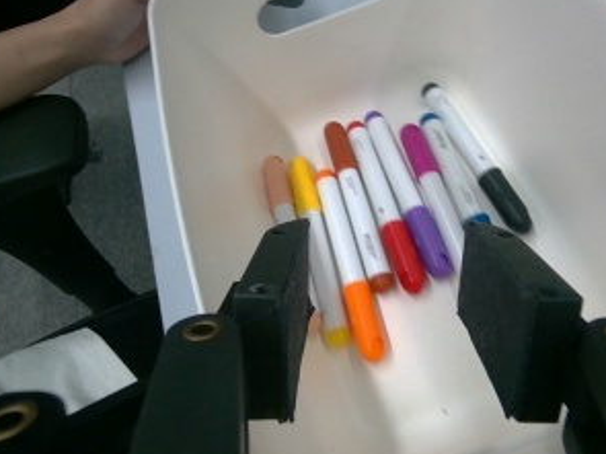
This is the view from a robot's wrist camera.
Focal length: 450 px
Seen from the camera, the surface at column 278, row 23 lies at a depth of 0.42 metres.
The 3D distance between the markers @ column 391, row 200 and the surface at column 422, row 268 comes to 0.05 metres.
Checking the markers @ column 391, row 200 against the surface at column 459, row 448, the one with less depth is the surface at column 459, row 448.
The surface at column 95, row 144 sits 1.37 metres from the camera.
